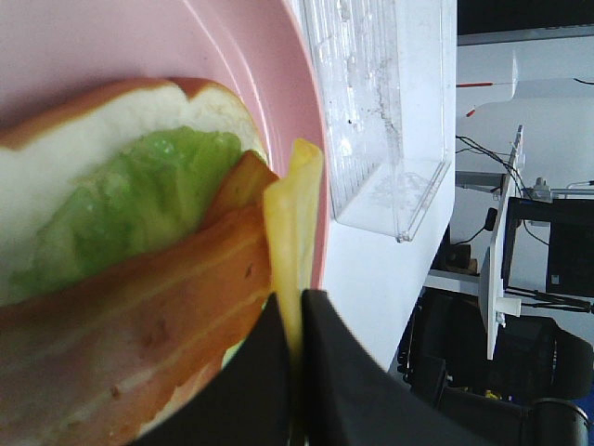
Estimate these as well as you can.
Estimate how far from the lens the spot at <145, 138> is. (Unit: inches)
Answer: 4.9 in.
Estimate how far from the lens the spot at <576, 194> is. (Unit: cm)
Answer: 316.4 cm.
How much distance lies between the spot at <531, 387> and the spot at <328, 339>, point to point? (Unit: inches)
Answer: 88.5 in.
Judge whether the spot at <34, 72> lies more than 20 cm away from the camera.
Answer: No.
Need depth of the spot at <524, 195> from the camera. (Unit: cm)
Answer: 271.3 cm.
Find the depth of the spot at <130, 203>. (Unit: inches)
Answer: 4.6 in.
